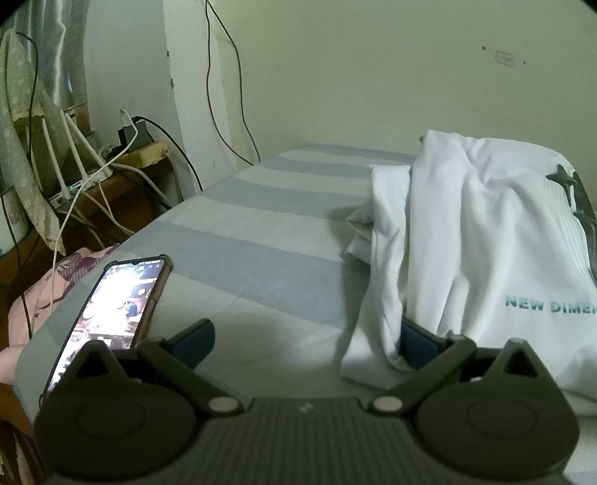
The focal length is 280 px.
Prompt: What's the z-distance of the phone at (111, 317) from the camera?
Response: Maybe 165 millimetres.

Prompt: From the camera, how far is the wall at (372, 74)?
Response: Estimated at 397 millimetres.

Prompt: How far away from the viewer does the shirt at (466, 238) sit?
Response: Depth: 163 millimetres.

Prompt: Which is nearer to the camera, would you say: the sheet at (261, 238) or the shelf at (122, 179)?
Response: The nearer one is the sheet.

Prompt: Which is the closer of the two, point (407, 369) or point (274, 130)?
Response: Pretty sure it's point (407, 369).

Prompt: Point (339, 225) is how far from the camera?
Response: About 257 millimetres.

Prompt: How much is the distance from the phone at (111, 317) to the shirt at (466, 238)?
Response: Close to 261 millimetres.

Prompt: Point (184, 275) vs point (381, 294), which is nearer the lens?
Response: It's point (381, 294).

